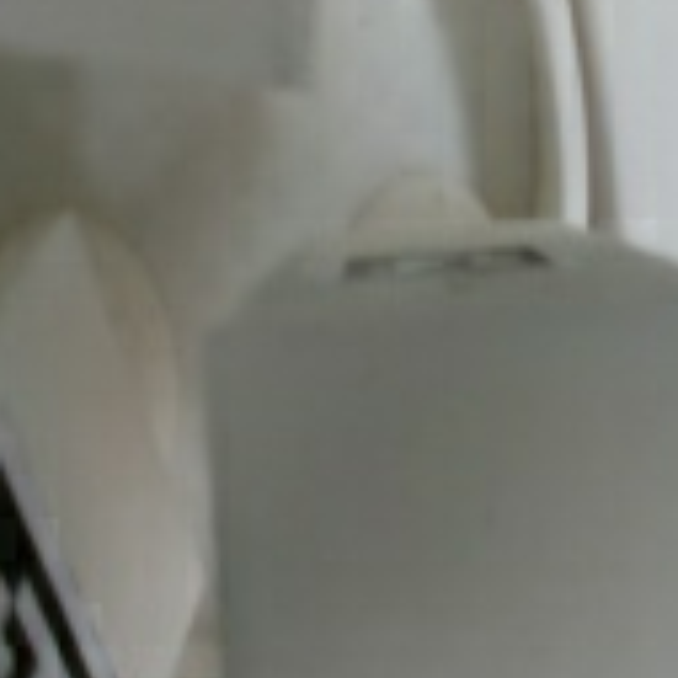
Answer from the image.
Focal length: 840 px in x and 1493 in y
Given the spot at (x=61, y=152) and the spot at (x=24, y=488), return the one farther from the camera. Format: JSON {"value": "spot at (x=61, y=152)"}
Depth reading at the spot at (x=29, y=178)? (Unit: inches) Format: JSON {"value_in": 5.2}
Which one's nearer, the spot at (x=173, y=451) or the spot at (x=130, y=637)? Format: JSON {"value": "spot at (x=130, y=637)"}
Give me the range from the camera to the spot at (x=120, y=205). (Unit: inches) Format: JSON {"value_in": 5.3}
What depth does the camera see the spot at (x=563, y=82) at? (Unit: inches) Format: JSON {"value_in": 4.2}
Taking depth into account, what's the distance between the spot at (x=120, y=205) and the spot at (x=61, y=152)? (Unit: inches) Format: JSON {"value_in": 0.4}
